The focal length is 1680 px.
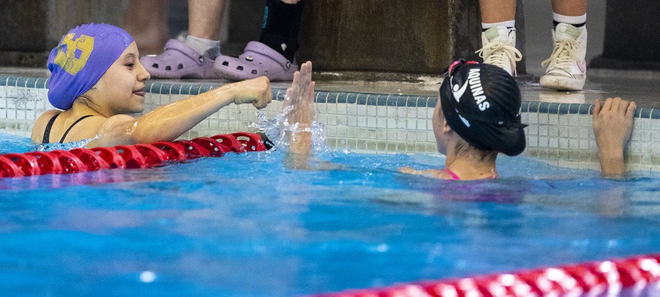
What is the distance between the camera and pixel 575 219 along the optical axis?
5320 millimetres

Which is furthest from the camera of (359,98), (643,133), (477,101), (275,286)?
(359,98)

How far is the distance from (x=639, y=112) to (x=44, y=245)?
3.19 metres

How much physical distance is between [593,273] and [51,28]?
10.8m

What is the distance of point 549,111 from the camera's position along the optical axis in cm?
764

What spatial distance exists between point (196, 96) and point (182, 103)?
69 millimetres

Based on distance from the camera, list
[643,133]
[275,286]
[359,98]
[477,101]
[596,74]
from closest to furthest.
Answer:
[275,286] → [477,101] → [643,133] → [359,98] → [596,74]

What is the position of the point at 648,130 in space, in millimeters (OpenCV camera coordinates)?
(1329, -75, 7027)

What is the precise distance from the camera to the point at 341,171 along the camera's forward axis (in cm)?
693

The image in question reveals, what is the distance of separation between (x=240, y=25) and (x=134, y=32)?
3.58 feet

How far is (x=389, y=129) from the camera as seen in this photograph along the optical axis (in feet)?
27.9

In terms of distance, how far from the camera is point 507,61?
8.55 m

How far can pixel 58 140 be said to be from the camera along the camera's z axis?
304 inches

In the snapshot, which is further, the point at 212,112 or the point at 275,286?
the point at 212,112

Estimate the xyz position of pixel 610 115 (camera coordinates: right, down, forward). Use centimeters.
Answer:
(117, -14, 703)

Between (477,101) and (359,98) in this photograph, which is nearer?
(477,101)

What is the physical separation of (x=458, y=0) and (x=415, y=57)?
0.66 m

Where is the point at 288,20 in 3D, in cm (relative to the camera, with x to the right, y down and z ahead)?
(-27, -83, 1093)

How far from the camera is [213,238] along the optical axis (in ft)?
15.6

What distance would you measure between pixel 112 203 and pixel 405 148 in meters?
2.98

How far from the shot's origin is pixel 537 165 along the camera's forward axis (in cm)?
768

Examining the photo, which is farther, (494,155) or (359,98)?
(359,98)

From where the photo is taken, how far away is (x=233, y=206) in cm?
562
